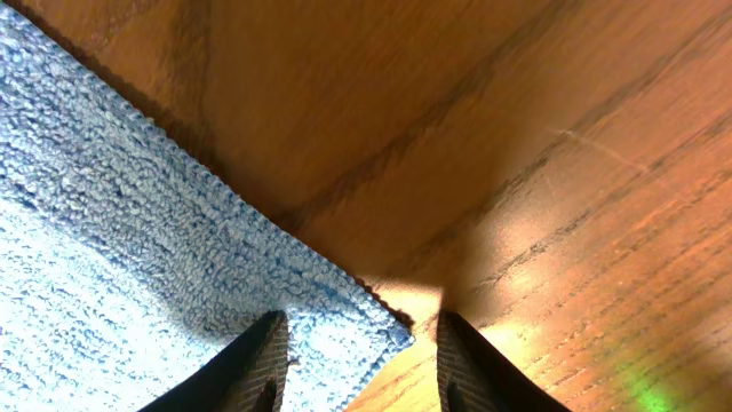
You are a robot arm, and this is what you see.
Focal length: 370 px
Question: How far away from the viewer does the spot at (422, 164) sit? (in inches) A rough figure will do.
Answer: 3 in

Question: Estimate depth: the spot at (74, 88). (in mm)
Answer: 75 mm

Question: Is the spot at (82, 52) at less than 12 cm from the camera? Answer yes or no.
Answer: Yes

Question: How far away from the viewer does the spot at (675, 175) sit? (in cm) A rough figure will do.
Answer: 7 cm

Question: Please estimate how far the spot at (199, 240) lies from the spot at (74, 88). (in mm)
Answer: 40 mm

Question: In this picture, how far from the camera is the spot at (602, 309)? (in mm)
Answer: 85 mm

